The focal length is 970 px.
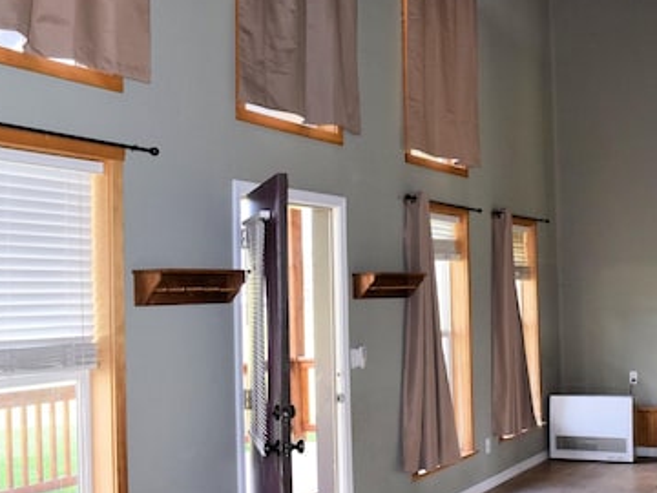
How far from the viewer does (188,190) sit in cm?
470

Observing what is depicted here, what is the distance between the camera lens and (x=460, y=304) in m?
7.45

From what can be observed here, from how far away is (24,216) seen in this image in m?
3.94

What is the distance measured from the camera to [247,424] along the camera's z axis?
17.0ft

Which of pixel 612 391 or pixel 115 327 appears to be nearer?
pixel 115 327

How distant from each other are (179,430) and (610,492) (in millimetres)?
4258

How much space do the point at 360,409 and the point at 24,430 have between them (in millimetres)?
2487

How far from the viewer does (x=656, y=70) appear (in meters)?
9.06

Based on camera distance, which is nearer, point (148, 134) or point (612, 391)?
point (148, 134)

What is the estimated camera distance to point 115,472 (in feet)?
13.8

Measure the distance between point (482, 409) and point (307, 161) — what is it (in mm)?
3016

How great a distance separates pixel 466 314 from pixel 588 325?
2.41m

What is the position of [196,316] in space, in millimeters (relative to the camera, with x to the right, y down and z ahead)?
(-622, 333, 4698)

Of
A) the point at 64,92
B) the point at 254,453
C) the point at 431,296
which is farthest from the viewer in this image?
the point at 431,296

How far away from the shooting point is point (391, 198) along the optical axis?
645 centimetres

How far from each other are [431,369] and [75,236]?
9.97 feet

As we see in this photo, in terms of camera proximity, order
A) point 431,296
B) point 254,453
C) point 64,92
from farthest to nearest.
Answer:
1. point 431,296
2. point 254,453
3. point 64,92

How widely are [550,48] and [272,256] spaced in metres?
6.03

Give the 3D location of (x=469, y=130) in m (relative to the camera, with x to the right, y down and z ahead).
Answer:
(1.08, -0.89, 7.39)

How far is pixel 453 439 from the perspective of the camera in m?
6.70

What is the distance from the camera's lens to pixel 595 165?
30.6 ft

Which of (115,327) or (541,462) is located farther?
(541,462)

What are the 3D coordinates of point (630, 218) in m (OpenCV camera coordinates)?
(2.92, -0.27, 9.17)
